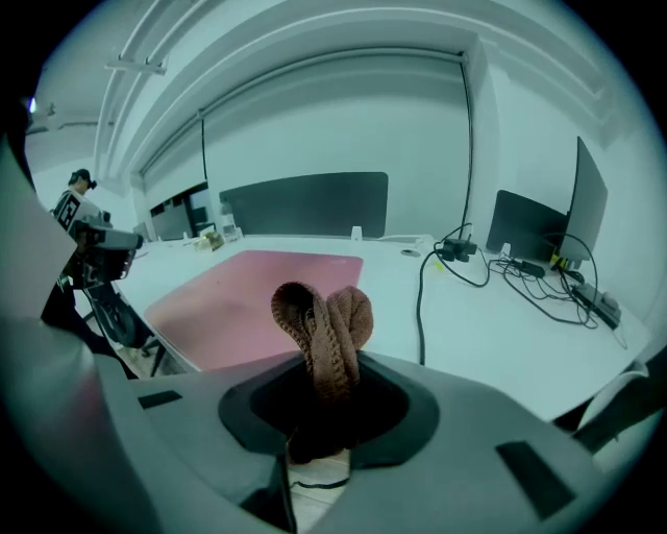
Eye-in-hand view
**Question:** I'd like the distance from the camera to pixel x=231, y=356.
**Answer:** The camera is 17.8 centimeters from pixel x=231, y=356.

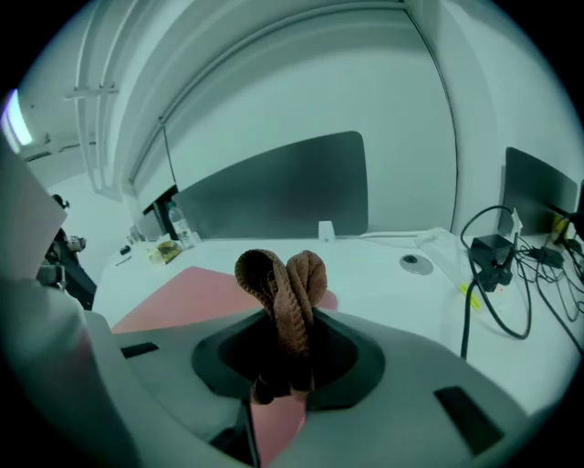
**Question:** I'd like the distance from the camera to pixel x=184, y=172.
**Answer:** The camera is 82.9 centimeters from pixel x=184, y=172.

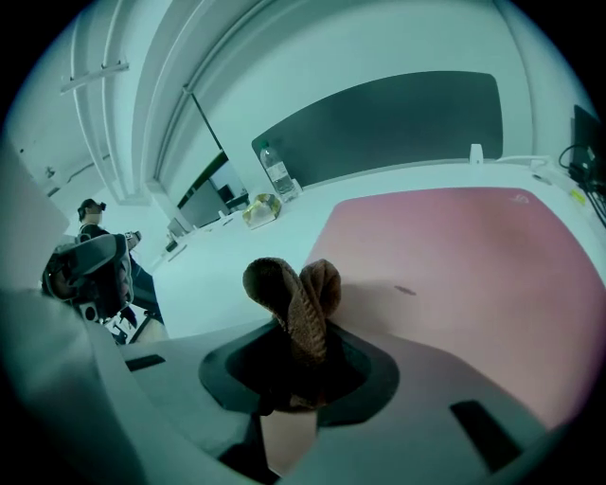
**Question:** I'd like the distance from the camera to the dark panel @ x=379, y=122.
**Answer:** The camera is 28.4 centimeters from the dark panel @ x=379, y=122.

